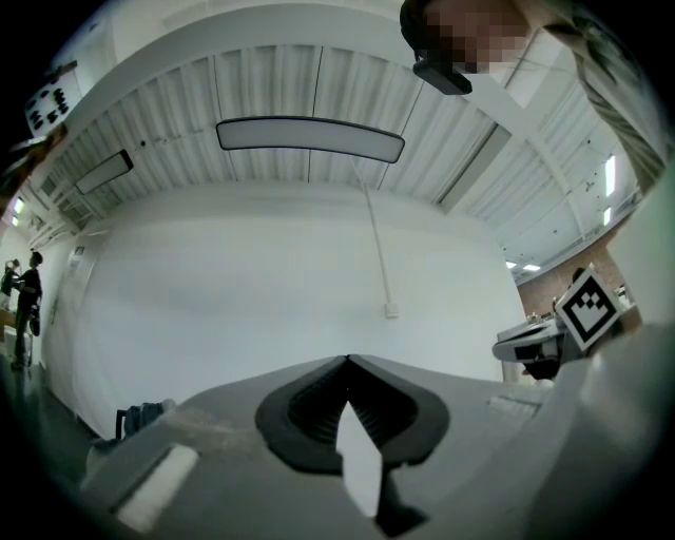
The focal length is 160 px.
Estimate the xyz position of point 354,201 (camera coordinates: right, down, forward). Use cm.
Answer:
(12.2, -63.9, 137.4)

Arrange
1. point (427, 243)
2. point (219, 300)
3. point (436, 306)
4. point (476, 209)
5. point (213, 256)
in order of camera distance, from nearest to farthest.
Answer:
point (219, 300), point (213, 256), point (436, 306), point (427, 243), point (476, 209)

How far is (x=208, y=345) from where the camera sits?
69.1 centimetres

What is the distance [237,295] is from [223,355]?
1.157 feet

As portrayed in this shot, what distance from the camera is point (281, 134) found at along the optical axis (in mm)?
737

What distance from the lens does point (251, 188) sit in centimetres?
126.3

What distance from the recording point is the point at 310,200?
128.7cm

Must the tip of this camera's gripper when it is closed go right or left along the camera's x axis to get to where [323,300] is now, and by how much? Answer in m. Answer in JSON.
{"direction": "left", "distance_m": 0.116}

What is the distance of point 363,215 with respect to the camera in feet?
4.298

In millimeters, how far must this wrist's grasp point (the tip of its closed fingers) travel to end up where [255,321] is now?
881

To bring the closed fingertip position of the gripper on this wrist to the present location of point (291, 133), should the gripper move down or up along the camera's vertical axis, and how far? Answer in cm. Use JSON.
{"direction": "up", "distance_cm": 87.2}

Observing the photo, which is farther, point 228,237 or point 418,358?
point 228,237

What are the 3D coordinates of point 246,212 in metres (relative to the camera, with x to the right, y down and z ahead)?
(-0.766, -0.481, 1.129)

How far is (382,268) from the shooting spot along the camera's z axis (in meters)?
1.107

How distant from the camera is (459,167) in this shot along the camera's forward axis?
1.213 meters

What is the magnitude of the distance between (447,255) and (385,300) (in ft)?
2.706

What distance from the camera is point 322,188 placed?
1.391 metres

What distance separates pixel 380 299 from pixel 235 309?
0.883m

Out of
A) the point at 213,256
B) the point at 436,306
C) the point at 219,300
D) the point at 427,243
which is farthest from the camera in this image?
the point at 427,243

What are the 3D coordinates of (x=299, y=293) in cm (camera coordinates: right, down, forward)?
(-25.2, 12.9, 92.5)

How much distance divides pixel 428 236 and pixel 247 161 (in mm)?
1805

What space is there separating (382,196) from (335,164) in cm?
55.0

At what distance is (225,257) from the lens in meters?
0.934

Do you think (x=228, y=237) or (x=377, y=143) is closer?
(x=377, y=143)

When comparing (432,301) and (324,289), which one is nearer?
(324,289)

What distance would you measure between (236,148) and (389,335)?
5.019 feet

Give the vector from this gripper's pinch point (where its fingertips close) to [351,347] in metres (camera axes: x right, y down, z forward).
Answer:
(0.049, 0.368, 0.730)
